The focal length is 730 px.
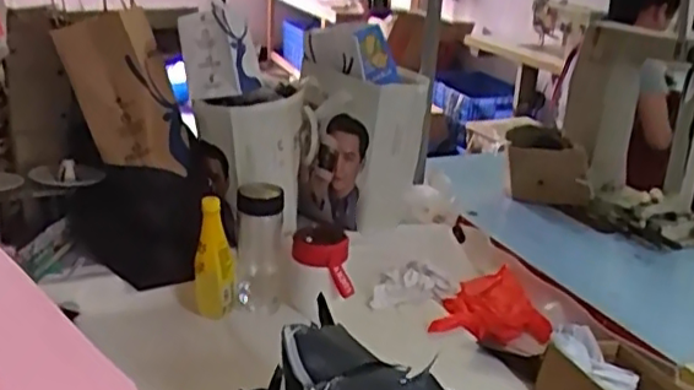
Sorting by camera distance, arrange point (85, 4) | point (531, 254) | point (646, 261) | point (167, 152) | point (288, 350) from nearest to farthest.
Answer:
point (288, 350)
point (167, 152)
point (85, 4)
point (646, 261)
point (531, 254)

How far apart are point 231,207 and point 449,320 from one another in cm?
42.6

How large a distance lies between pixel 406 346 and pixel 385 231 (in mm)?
280

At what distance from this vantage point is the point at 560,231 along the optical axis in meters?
1.54

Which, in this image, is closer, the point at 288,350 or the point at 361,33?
the point at 288,350

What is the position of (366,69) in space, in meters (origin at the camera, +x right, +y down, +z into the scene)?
(0.033, -0.220, 1.275)

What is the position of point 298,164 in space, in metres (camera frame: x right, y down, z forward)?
(-0.092, -0.057, 1.383)

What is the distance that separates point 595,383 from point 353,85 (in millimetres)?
613

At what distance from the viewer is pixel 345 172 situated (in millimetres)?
1320

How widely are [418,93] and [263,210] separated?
1.107 feet

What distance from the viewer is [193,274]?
3.921 feet

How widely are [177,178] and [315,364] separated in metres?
0.46

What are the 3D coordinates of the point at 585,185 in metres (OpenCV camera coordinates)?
(0.478, -0.018, 1.459)

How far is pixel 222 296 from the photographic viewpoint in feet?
3.90

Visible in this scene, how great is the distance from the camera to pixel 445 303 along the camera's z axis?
4.254 feet

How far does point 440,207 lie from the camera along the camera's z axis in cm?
144.6

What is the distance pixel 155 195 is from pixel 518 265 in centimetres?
67.3

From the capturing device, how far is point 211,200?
3.740 ft

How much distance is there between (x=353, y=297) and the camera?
125.5cm

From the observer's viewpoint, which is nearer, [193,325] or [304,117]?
[193,325]

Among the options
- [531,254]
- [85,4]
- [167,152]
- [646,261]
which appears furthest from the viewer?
[531,254]

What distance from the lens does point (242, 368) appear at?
3.771ft

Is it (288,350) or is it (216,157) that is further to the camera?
(216,157)
